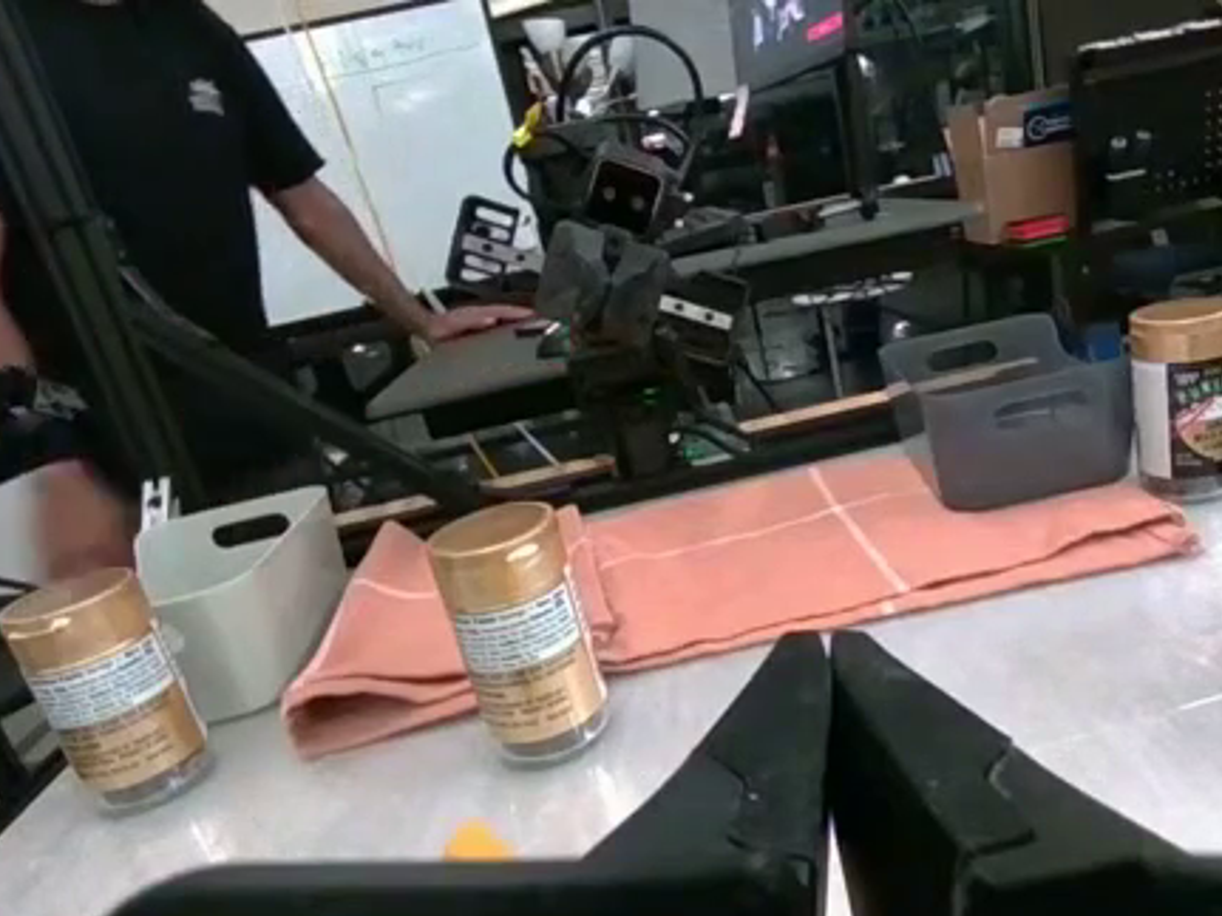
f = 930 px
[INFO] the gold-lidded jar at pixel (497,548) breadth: 2.2 in
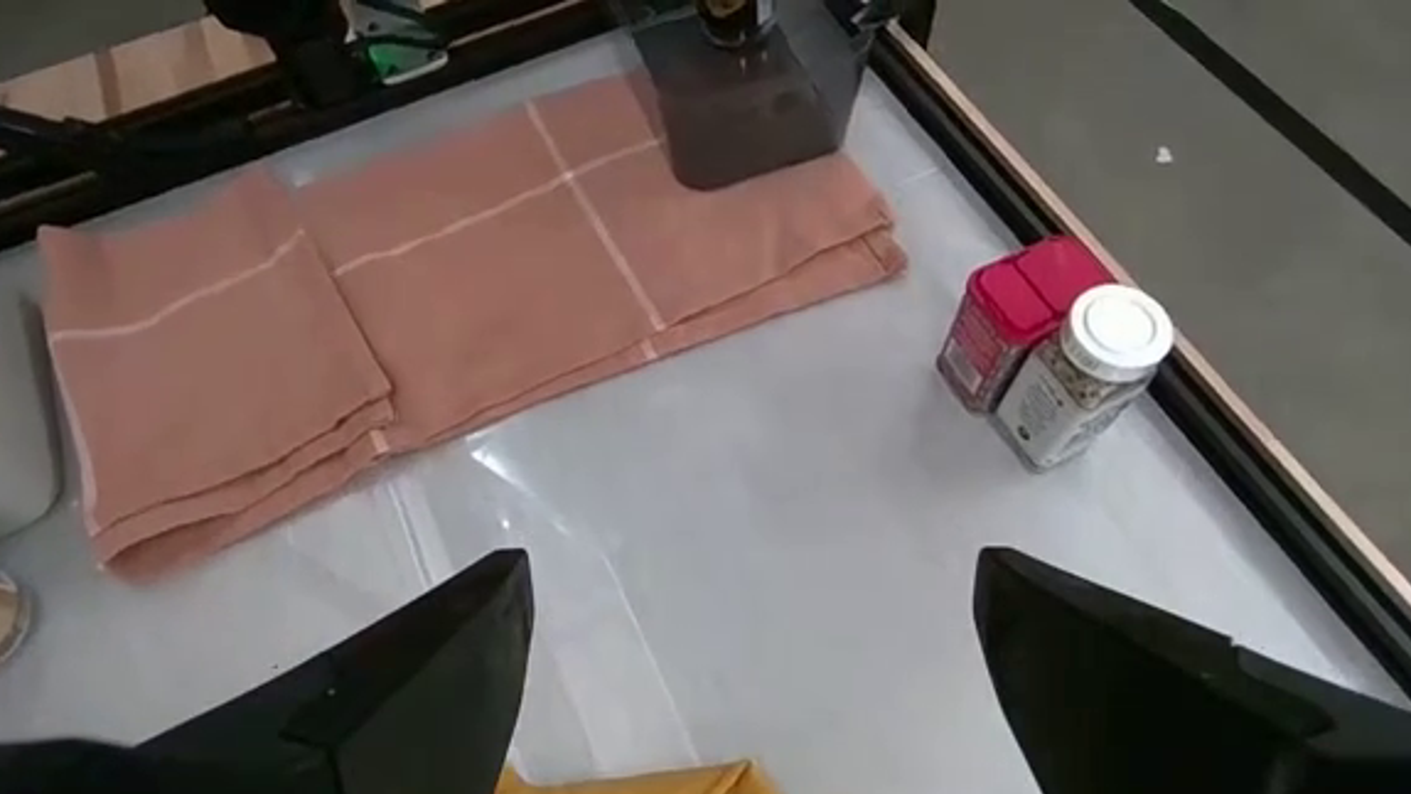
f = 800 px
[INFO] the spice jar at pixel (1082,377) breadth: 1.9 in
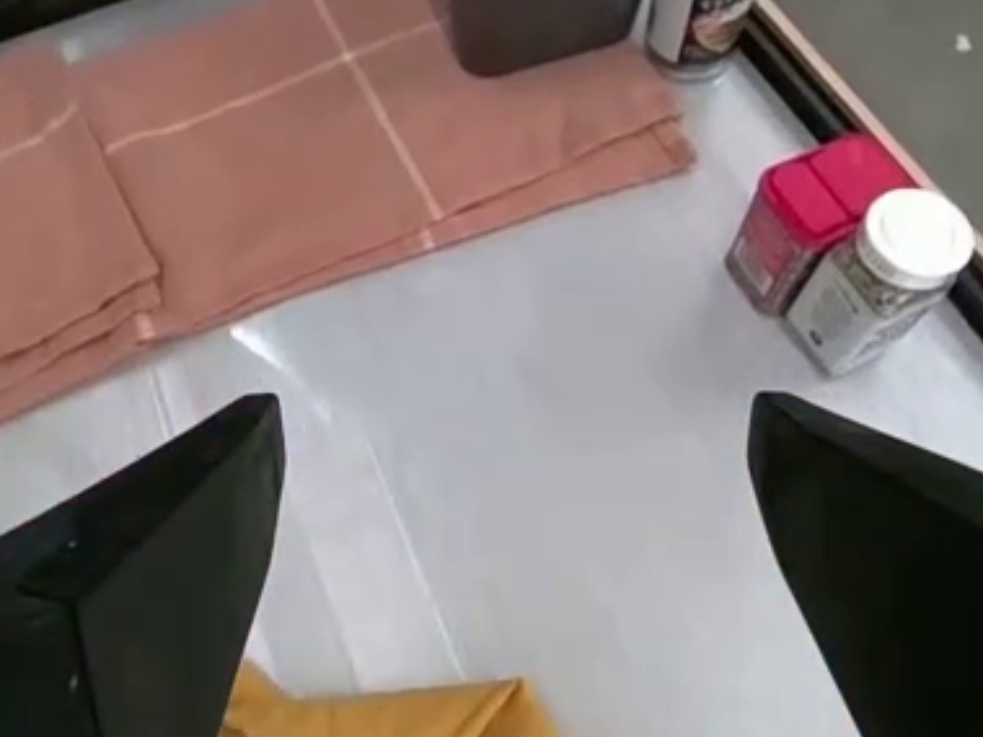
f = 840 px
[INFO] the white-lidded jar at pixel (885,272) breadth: 1.8 in
